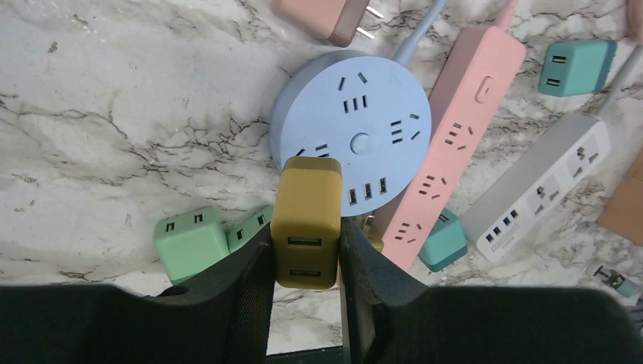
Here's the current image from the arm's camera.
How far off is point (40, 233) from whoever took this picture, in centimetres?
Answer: Looks like 19.7 centimetres.
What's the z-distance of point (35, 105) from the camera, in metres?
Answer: Point (35, 105) sits about 0.170 metres away.
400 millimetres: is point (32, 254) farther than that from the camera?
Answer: No
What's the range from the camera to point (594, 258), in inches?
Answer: Approximately 18.1 inches.
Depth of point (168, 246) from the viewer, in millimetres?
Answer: Maybe 202 millimetres.
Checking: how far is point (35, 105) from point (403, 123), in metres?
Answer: It's about 0.209 metres.
